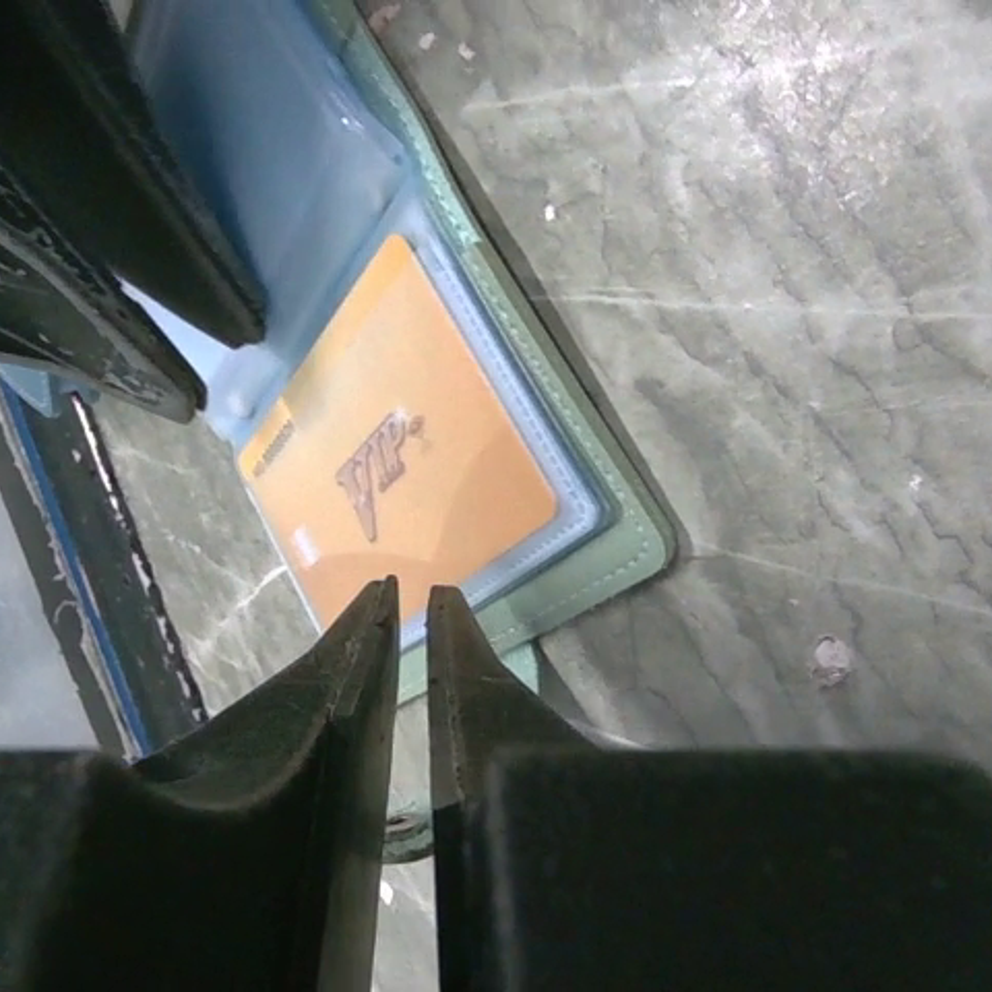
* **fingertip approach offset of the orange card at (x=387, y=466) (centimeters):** 3
